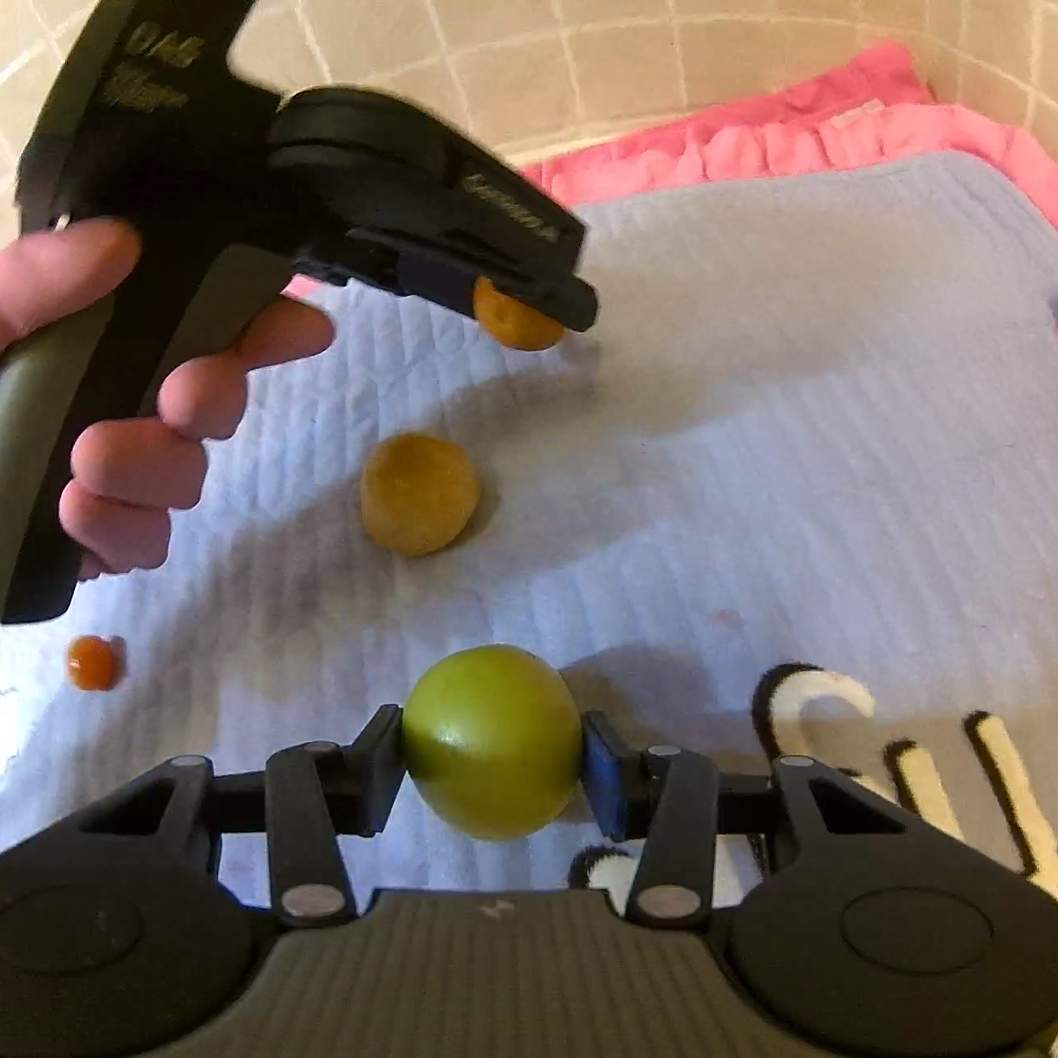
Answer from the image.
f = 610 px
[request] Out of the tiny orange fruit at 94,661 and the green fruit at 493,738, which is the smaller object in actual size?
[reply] the tiny orange fruit
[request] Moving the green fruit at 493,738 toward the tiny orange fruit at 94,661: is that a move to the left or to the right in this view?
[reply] left
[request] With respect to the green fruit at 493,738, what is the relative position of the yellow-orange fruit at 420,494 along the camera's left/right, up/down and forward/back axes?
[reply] left: 27 mm, then up: 59 mm, then forward: 99 mm
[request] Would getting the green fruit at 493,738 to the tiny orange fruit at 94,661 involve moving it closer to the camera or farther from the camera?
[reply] farther
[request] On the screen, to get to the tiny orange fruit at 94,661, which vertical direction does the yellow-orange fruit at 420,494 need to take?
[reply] down
